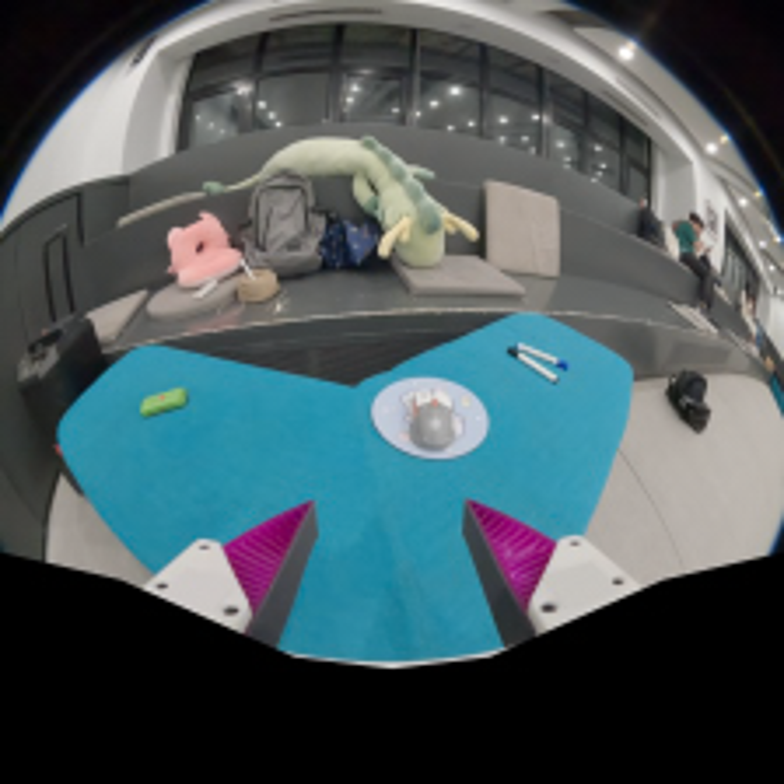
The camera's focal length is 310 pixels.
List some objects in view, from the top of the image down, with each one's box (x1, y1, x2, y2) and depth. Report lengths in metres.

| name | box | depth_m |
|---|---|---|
| green dragon plush toy | [119, 136, 480, 266] | 0.978 |
| gray backpack | [238, 172, 326, 276] | 0.990 |
| gray cushion | [483, 182, 560, 276] | 1.260 |
| pink plush toy | [168, 214, 242, 287] | 0.976 |
| dark blue bag | [318, 214, 382, 270] | 1.107 |
| gray cushion | [392, 256, 525, 298] | 1.108 |
| gray cushion | [147, 276, 238, 322] | 0.844 |
| light blue plate | [371, 378, 490, 458] | 0.521 |
| green eraser | [140, 388, 189, 416] | 0.483 |
| gray ball | [410, 402, 455, 452] | 0.454 |

